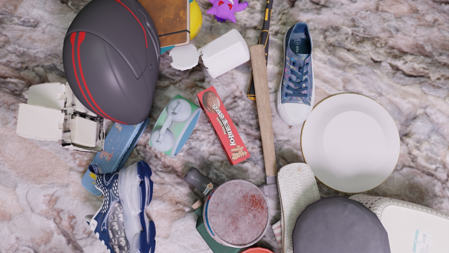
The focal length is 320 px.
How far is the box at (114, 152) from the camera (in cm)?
70.8
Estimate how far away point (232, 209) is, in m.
0.629
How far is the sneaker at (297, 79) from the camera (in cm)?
71.7
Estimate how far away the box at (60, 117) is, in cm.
66.3
